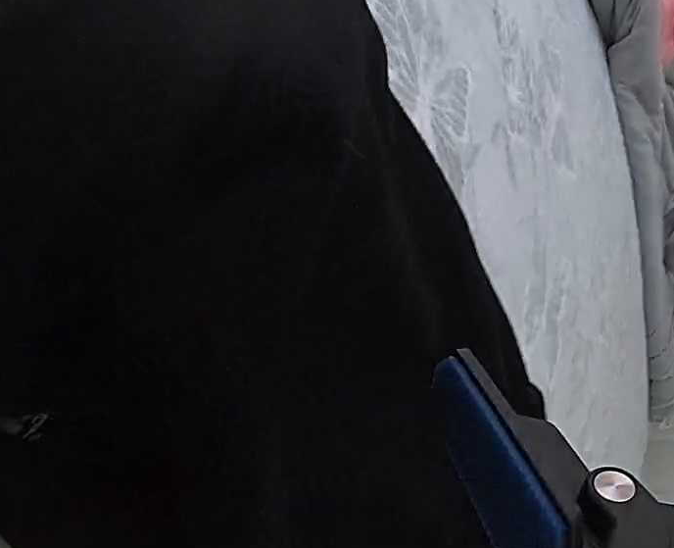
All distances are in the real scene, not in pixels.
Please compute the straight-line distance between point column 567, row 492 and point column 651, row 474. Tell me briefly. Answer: 246.3 centimeters or so.
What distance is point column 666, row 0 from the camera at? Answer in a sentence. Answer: It's 97.4 centimeters away.
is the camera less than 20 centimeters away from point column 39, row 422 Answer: Yep.
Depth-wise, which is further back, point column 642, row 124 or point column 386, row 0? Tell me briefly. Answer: Point column 642, row 124.
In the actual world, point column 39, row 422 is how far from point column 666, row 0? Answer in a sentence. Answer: I get 124.3 centimeters.
